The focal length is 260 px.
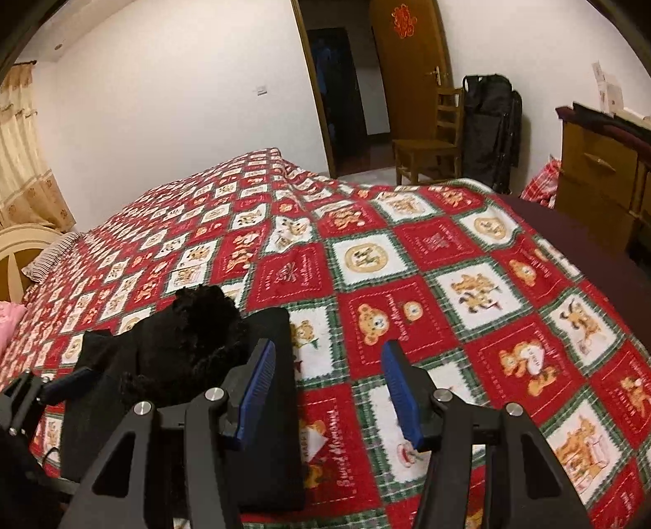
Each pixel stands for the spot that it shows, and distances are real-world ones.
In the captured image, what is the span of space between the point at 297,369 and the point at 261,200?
18.25 inches

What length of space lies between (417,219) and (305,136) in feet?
6.927

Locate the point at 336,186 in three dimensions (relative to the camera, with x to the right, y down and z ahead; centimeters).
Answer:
(3.0, -21.7, 68.5)

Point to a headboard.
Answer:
[13,259]

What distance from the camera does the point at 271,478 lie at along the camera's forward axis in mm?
104

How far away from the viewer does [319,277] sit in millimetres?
275

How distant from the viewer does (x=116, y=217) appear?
1.138 meters

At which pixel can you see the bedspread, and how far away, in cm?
(469, 292), 22.5 cm

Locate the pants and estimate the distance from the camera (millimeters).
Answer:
(191, 346), 160 millimeters

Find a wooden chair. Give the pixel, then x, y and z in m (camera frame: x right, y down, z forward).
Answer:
[428, 147], at (0.673, -0.783, 1.466)

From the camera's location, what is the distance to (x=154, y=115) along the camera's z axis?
159.3cm

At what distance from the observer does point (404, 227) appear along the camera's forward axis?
0.333 meters

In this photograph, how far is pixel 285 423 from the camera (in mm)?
135

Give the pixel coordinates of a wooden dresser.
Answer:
(602, 180)

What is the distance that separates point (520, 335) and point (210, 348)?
25.6 centimetres

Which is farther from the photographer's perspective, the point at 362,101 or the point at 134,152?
the point at 362,101

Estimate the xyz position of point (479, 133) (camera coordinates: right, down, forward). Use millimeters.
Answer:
(923, -804, 1189)

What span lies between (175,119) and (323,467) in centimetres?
247.9

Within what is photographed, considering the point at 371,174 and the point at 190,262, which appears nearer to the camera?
the point at 190,262

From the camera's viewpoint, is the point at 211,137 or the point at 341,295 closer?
the point at 341,295

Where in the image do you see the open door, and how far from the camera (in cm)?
[411, 72], 162.1 cm

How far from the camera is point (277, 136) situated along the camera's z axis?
2054 millimetres

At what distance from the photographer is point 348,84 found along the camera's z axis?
3.098 m
